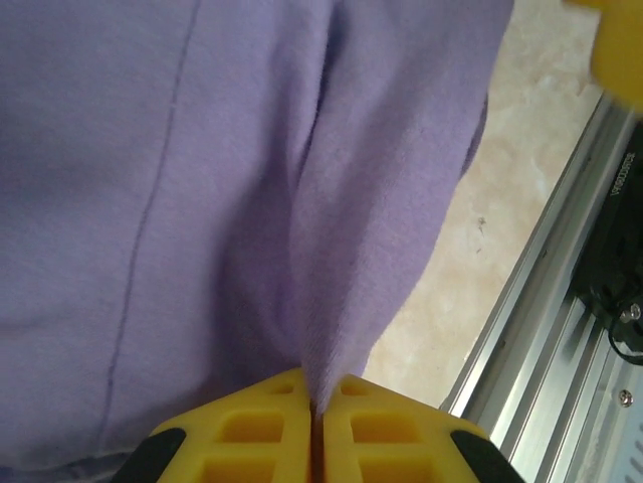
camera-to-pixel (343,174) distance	8.3 cm
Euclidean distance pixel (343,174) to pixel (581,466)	23.1 cm
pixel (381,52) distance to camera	8.8 cm
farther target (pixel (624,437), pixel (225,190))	pixel (624,437)
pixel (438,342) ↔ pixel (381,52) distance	13.8 cm
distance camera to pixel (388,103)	8.3 cm
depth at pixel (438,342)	18.4 cm
